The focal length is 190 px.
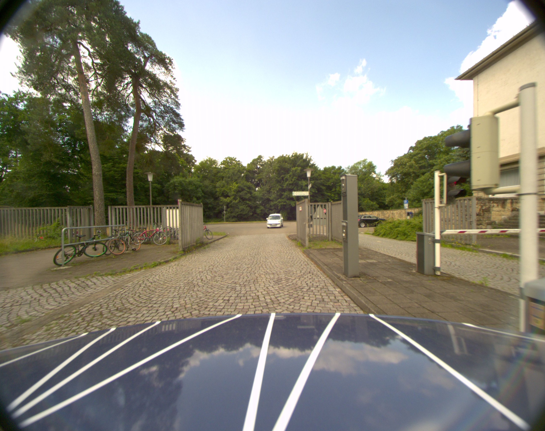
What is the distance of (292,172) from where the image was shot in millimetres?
47327

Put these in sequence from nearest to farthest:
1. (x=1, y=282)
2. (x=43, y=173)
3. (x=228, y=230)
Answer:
(x=1, y=282), (x=228, y=230), (x=43, y=173)

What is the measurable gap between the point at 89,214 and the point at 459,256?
58.5ft

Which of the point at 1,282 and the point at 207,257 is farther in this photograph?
the point at 207,257

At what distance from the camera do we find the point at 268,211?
54766mm

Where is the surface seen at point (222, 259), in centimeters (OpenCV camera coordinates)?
(-205, 166, 769)

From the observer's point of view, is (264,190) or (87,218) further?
(264,190)

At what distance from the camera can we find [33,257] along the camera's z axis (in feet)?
25.5

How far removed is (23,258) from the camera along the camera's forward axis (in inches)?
298

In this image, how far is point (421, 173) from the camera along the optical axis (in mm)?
42849

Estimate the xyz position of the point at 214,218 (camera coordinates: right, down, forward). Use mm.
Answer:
(-16255, 374, 52391)

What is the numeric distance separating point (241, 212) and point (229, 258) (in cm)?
4220

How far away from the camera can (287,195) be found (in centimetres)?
4904

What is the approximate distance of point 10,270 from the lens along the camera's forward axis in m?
5.77

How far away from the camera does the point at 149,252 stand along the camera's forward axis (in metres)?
9.00

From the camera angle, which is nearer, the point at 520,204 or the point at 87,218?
the point at 520,204

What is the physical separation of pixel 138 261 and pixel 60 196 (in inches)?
1451

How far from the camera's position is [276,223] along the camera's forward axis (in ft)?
77.2

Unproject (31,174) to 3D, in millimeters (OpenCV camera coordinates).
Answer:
(-34957, -6156, 27669)

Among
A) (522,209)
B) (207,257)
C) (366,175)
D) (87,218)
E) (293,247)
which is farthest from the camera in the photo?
(366,175)

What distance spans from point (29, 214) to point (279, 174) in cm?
4677

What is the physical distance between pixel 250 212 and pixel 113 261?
145 ft

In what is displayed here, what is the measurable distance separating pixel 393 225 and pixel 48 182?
44.1 metres
